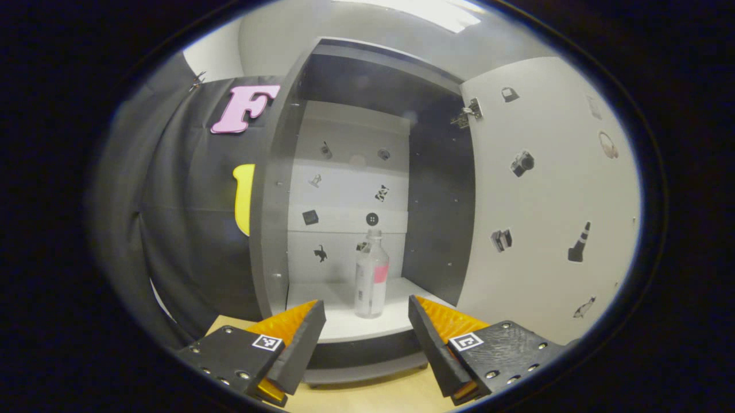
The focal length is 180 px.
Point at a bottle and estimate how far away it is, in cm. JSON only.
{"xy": [371, 274], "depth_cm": 31.4}
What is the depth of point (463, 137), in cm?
35.1
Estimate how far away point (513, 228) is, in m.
0.232
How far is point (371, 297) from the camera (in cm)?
31.8
